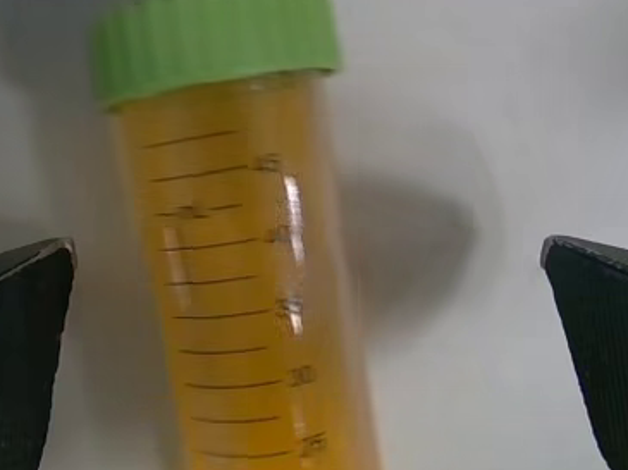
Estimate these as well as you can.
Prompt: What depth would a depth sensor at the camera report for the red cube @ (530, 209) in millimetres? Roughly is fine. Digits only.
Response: Not in this picture

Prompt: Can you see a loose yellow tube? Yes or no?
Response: Yes

